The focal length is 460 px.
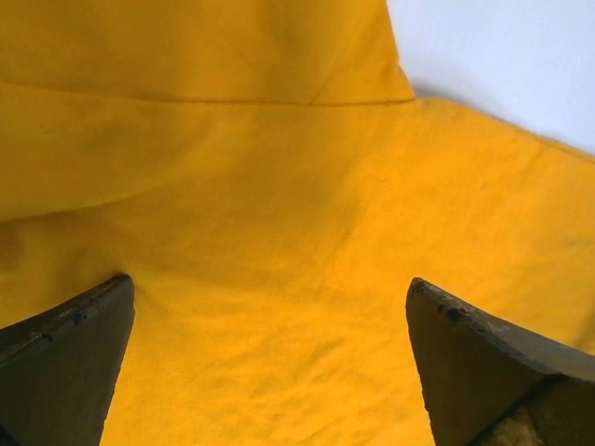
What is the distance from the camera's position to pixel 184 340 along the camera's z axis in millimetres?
163

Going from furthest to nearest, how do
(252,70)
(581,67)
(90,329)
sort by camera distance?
1. (581,67)
2. (252,70)
3. (90,329)

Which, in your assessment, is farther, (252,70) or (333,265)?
(333,265)

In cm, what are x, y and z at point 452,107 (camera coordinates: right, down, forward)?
(5.7, -4.3, 17.4)

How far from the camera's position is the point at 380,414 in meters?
0.22

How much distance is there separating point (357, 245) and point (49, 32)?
122mm

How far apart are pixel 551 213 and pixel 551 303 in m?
0.06

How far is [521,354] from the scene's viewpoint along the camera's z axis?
8.5cm

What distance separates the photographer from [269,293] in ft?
0.55

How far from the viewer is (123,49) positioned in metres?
0.12

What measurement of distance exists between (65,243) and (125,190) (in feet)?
0.08

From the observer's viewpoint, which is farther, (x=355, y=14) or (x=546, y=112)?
(x=546, y=112)

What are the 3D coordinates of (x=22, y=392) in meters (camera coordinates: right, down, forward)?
(-0.051, 0.032, 0.082)

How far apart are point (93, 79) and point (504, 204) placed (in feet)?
0.57

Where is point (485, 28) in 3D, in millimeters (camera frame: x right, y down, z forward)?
(69, -72, 173)

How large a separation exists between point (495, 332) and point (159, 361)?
115 millimetres

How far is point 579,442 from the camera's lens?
66mm

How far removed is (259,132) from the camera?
0.14 metres

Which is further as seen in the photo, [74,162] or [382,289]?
[382,289]

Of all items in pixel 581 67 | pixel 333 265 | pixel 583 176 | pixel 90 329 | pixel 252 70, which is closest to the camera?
pixel 90 329

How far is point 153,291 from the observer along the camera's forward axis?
0.489 ft

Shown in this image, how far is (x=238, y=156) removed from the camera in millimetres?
144
